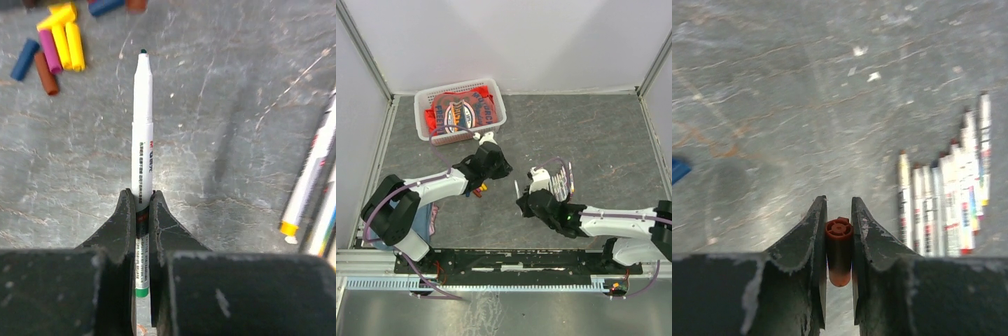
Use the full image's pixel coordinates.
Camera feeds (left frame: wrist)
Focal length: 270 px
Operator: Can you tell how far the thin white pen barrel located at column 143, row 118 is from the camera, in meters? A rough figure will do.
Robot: 0.12 m.
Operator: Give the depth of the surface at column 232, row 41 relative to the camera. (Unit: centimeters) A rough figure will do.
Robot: 21 cm.
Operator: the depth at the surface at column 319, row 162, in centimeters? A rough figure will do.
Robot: 18 cm.
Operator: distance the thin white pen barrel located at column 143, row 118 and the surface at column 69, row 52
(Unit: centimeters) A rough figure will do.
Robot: 16 cm.
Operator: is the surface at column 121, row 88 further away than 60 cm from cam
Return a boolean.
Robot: False
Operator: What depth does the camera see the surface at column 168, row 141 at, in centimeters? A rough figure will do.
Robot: 22 cm.
